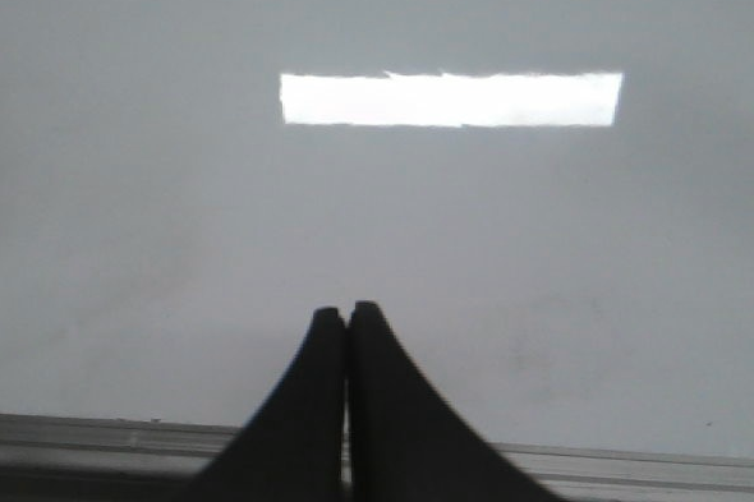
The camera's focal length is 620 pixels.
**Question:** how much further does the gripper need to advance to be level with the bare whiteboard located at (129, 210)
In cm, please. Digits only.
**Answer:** 15.6

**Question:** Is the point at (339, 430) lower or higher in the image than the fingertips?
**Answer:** lower

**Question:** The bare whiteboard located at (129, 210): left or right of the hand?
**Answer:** left

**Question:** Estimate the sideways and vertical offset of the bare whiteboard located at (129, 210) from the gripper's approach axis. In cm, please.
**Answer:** 9.5 left; 3.7 down

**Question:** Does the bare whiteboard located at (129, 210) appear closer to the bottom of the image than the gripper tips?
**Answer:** no

